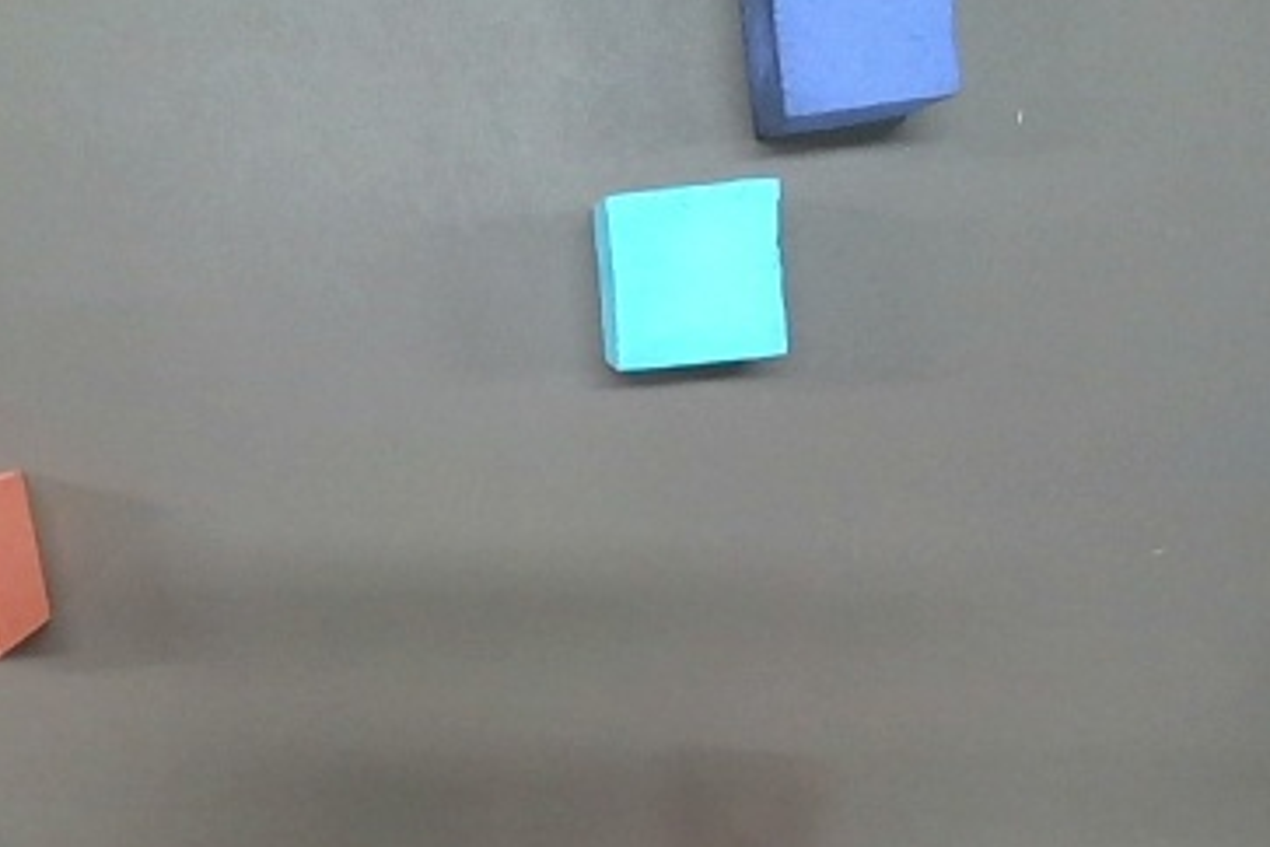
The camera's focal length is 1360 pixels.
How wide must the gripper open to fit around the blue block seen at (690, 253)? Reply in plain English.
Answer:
It measures about 6.2 cm.
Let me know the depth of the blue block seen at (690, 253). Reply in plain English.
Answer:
About 46.2 cm from the camera.
